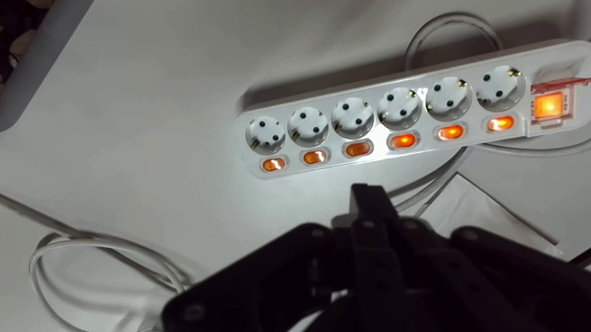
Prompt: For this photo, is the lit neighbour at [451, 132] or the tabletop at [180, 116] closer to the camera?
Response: The lit neighbour.

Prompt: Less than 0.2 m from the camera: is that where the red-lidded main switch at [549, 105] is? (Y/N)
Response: N.

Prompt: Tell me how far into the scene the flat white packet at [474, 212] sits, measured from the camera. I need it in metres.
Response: It's roughly 0.402 m from the lens.

